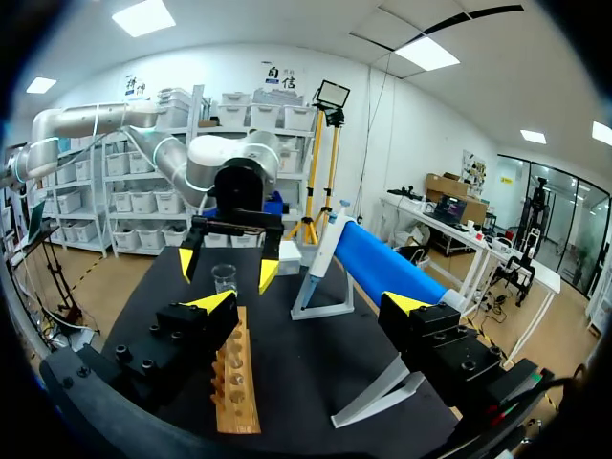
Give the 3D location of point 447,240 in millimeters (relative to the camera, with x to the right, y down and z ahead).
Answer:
(2148, 273, 2634)

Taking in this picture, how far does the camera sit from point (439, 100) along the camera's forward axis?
2.531m

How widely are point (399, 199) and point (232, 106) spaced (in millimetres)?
2037

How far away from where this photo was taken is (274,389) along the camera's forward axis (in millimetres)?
263

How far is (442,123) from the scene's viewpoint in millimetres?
2684

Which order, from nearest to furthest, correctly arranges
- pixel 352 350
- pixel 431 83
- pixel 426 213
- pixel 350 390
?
pixel 350 390, pixel 352 350, pixel 426 213, pixel 431 83

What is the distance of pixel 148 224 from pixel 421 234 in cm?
357.3

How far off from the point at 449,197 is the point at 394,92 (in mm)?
1764

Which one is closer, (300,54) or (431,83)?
(300,54)

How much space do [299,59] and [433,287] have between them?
2.728 m

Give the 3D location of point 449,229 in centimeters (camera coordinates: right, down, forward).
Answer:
(121.8, 6.0, 145.4)

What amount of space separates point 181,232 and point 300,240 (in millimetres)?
1335

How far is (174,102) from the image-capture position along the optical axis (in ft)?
4.312

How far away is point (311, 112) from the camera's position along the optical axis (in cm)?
168.3

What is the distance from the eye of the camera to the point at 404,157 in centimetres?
269.3

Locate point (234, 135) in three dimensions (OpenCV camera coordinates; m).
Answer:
(-0.824, -0.962, 1.956)

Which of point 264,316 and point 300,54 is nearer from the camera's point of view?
point 264,316

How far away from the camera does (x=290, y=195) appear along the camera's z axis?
246.9cm

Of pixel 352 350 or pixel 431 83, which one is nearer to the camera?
pixel 352 350

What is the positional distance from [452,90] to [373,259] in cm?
344.6

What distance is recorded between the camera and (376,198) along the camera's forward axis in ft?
9.091

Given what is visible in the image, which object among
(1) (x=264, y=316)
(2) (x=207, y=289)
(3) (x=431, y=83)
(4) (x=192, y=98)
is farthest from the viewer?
(3) (x=431, y=83)

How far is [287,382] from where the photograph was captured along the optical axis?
28.2cm
